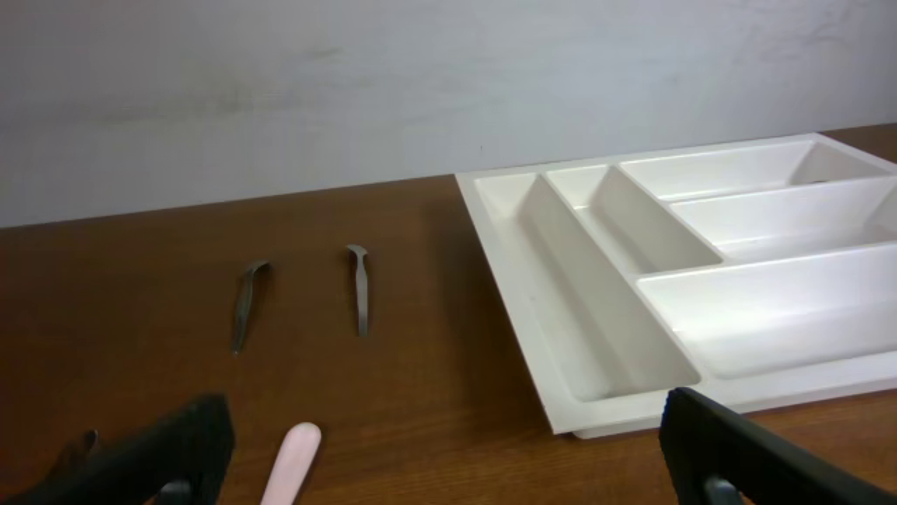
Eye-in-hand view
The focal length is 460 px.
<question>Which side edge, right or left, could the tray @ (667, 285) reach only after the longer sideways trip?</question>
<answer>left</answer>
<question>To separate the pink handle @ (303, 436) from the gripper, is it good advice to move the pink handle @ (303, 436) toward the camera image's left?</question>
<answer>yes</answer>
